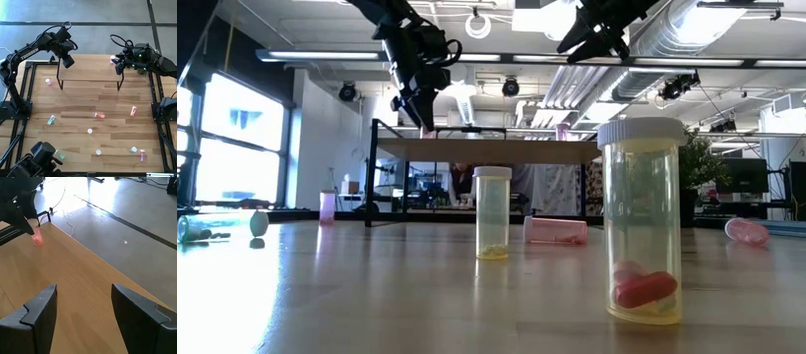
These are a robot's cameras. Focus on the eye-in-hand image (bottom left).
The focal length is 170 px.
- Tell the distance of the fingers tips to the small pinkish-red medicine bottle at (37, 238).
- Roughly 32.0 centimeters.
